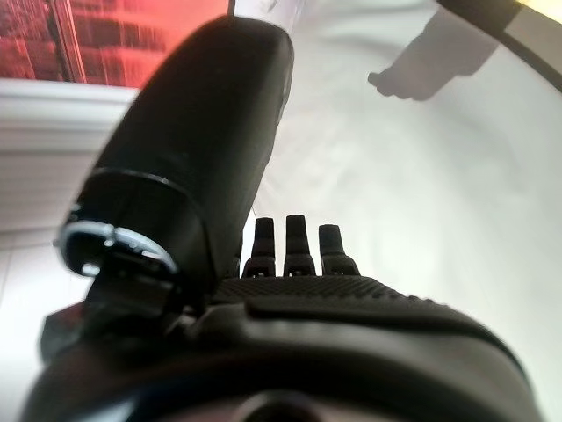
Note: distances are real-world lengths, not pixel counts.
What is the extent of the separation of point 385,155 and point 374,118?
6.6 cm

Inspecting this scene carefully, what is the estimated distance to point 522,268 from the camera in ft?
0.814

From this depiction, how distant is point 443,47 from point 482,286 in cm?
32.2

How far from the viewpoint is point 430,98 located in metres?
0.356

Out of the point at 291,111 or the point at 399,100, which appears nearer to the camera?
the point at 399,100

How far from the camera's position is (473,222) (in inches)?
11.15

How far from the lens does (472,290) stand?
270 millimetres

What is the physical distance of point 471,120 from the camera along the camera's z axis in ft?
1.056

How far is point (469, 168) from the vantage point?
0.995 ft

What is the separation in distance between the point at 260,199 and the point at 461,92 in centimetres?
47.8

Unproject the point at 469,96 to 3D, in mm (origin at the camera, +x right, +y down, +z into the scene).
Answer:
(264, -142, 335)

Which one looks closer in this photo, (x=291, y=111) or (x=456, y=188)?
(x=456, y=188)

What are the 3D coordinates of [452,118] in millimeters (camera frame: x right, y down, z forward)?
(241, -114, 334)

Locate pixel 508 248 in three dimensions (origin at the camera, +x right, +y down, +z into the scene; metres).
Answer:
(0.243, 0.038, 0.259)

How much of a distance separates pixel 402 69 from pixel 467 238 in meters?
0.260

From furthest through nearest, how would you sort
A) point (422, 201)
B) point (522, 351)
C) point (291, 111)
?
1. point (291, 111)
2. point (422, 201)
3. point (522, 351)

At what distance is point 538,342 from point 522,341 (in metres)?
0.011

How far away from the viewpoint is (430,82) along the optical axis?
364 mm

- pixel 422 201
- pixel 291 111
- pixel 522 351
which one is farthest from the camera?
pixel 291 111

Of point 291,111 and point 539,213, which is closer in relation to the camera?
point 539,213

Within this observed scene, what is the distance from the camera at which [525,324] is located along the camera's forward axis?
0.773 ft

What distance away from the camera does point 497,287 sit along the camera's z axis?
0.256 m

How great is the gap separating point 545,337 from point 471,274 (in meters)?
0.072
